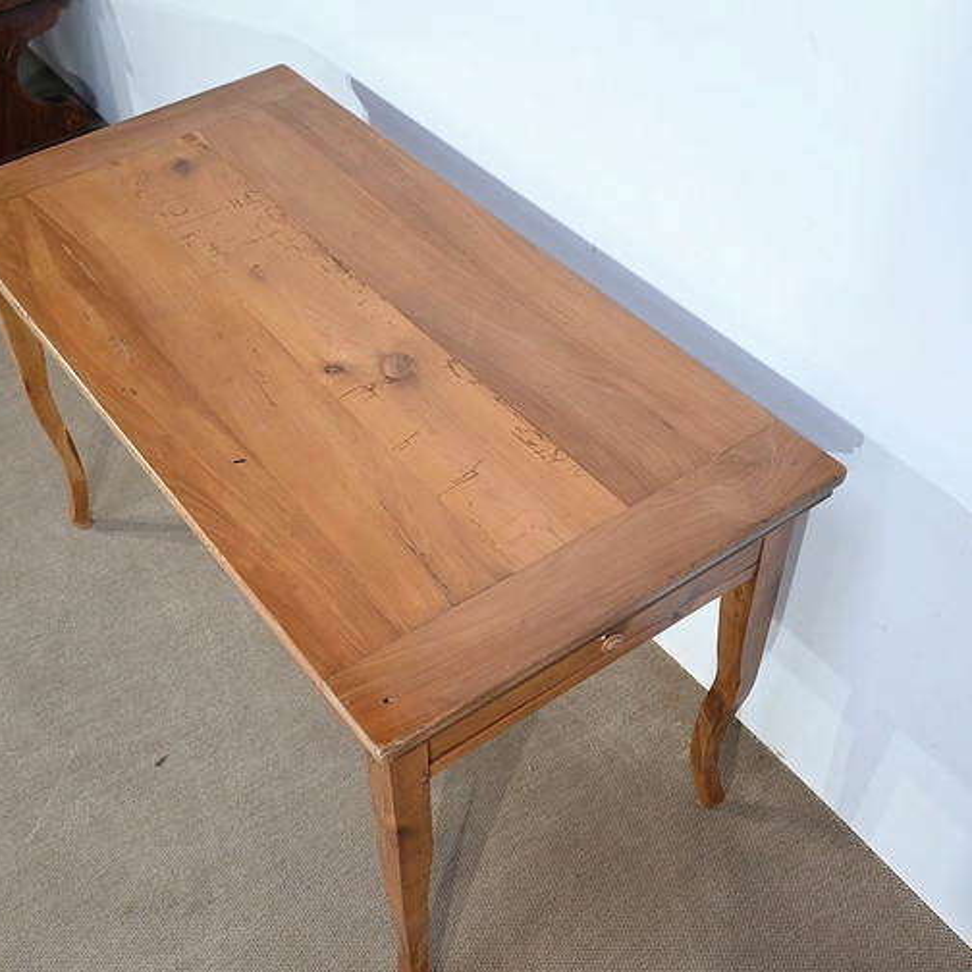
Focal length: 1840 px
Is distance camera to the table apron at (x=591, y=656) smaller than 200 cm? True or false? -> False.
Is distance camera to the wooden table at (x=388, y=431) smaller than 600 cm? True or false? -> True.
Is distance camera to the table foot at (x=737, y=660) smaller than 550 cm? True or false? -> True.
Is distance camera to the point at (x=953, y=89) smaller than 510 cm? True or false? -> True.
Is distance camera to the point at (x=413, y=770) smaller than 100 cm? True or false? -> False.
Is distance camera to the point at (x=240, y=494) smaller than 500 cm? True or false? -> True.
